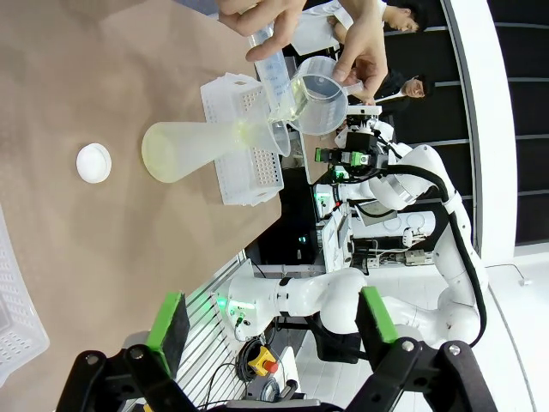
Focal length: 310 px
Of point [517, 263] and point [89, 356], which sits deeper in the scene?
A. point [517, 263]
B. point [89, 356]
A
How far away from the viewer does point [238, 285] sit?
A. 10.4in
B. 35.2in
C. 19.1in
B
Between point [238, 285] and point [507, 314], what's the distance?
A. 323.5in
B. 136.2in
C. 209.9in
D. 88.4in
B
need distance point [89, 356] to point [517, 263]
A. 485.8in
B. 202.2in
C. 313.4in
B
